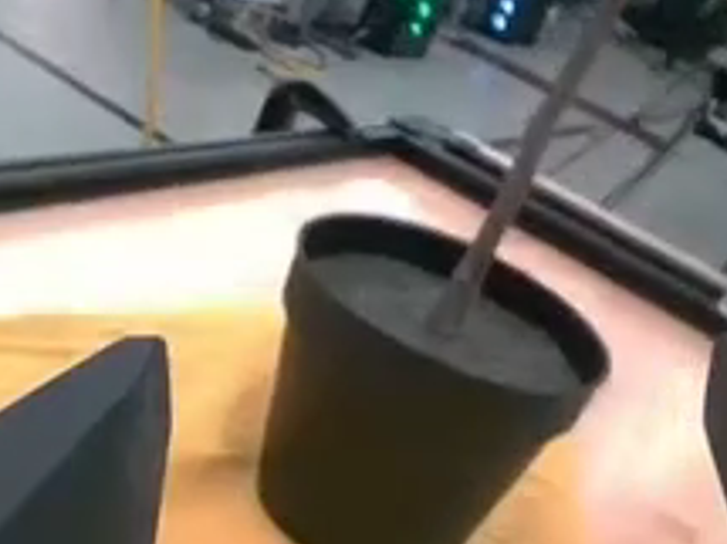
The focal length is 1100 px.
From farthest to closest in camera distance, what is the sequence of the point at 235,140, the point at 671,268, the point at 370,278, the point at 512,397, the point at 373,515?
the point at 671,268 → the point at 235,140 → the point at 370,278 → the point at 373,515 → the point at 512,397

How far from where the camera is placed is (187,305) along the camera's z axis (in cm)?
51.7

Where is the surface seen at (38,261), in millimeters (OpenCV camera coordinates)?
(-149, -5, 502)

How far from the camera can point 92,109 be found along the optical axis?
272.5 cm

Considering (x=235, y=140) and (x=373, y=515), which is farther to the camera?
(x=235, y=140)

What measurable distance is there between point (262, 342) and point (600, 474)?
0.173 meters

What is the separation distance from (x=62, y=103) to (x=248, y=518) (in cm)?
245.7

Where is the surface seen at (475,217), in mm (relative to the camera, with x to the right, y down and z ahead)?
(83, -41, 817)

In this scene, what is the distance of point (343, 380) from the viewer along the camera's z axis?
35.4cm

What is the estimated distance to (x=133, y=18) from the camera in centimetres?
360.9

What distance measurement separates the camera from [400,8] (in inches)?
170.47

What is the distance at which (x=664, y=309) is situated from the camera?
792 mm

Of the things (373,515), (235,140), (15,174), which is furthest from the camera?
(235,140)

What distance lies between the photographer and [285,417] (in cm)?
38.4

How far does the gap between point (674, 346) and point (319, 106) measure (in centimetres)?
30.6

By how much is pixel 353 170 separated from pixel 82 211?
275mm

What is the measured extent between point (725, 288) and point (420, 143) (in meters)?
0.258

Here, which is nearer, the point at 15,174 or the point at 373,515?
the point at 373,515

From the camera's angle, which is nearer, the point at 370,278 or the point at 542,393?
the point at 542,393

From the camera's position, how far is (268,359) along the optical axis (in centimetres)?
49.2

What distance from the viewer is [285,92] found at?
32.74 inches

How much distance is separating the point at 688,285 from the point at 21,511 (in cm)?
78.5

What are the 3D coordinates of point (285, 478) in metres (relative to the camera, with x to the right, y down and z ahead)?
(-0.027, 0.072, 0.388)
